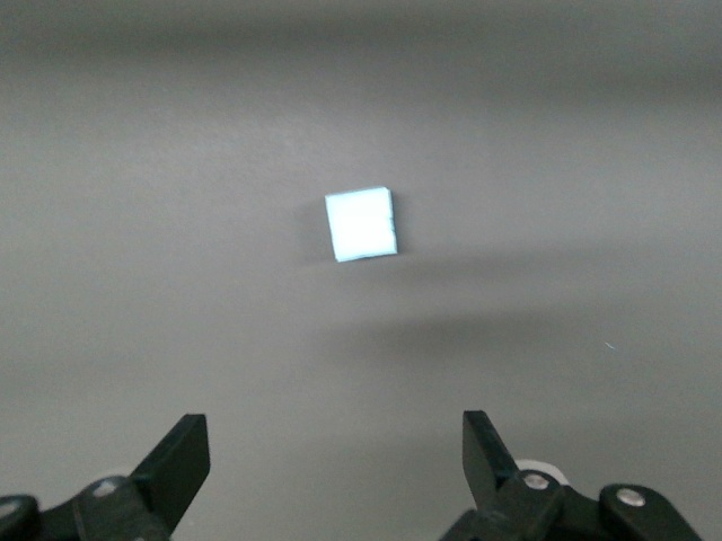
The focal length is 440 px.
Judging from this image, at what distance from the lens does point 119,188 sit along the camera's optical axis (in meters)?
0.463

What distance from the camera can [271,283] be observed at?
1.586 feet

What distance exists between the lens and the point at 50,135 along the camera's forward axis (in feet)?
1.484

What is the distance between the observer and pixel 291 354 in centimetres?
49.9

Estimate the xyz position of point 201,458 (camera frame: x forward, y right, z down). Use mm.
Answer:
(146, -55, 61)

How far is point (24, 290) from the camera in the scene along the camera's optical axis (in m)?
0.483

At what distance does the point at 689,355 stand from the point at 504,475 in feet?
1.693

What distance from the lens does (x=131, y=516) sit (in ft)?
0.294

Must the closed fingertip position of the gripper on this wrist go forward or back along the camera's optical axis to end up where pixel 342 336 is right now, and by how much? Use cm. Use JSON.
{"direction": "forward", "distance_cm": 33.1}

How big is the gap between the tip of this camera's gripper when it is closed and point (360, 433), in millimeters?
375

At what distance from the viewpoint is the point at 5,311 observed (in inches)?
19.20

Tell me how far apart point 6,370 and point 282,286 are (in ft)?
1.110

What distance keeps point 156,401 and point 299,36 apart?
0.434m

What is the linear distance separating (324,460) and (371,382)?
11.6 centimetres

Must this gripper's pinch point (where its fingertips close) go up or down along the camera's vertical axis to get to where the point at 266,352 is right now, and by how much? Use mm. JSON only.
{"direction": "down", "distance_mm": 25}

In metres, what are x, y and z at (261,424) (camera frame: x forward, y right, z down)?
(0.516, -0.122, 0.176)

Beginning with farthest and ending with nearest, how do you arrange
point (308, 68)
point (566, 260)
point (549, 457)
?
point (549, 457) → point (566, 260) → point (308, 68)

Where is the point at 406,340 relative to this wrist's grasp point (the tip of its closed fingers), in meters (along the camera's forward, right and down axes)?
(0.332, 0.058, 0.012)

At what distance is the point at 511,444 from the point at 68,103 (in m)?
0.618

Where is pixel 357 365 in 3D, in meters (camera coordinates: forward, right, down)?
(0.502, -0.009, 0.104)

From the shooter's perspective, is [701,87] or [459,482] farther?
[459,482]

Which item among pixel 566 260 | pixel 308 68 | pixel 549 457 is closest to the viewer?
pixel 308 68

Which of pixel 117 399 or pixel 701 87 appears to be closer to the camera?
pixel 701 87

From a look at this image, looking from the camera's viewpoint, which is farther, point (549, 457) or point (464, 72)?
point (549, 457)

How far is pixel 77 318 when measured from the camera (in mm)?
490

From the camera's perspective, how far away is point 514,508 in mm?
95

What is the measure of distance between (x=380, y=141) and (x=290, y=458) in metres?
0.381
